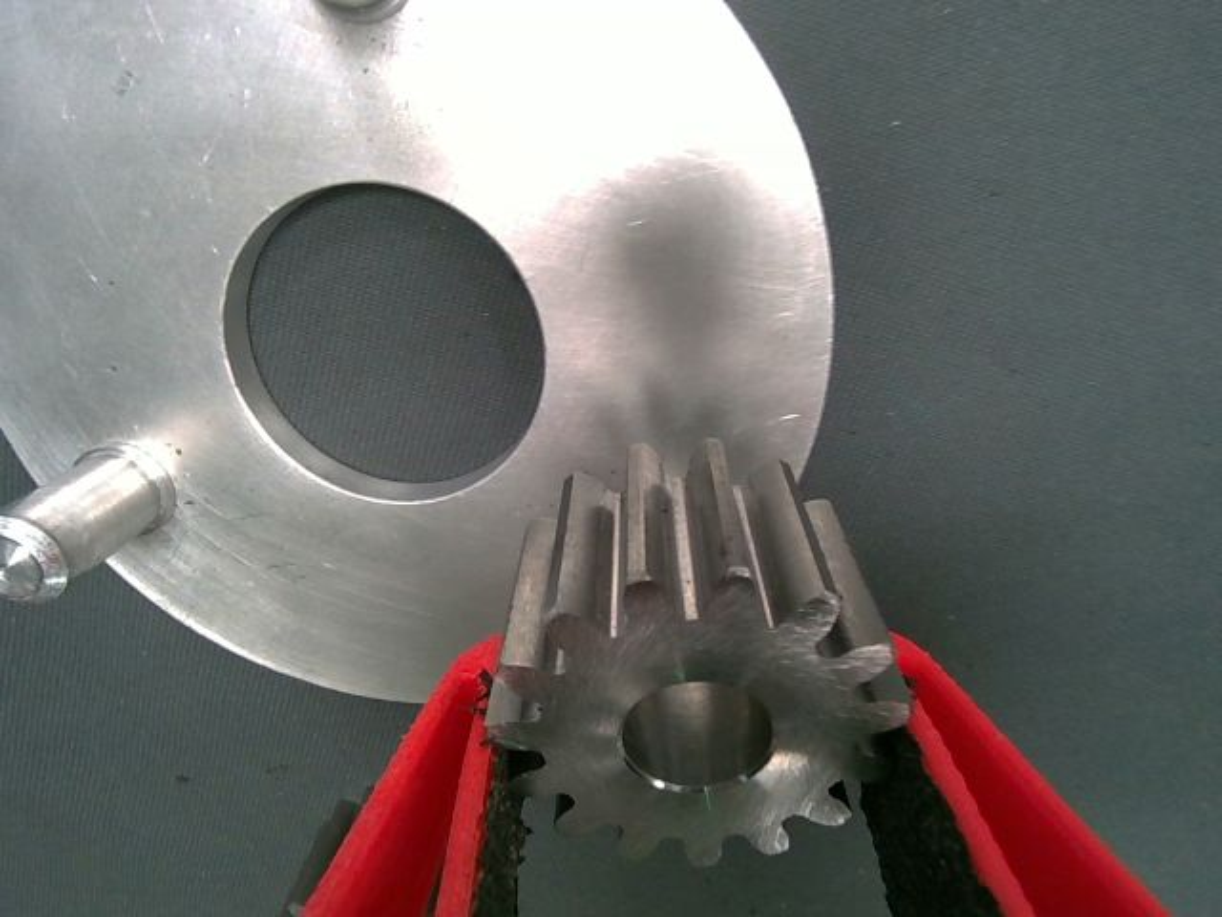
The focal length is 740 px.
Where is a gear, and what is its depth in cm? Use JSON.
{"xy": [697, 677], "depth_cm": 7.2}
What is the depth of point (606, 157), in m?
0.10
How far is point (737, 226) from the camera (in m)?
0.10
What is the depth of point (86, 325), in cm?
10.7
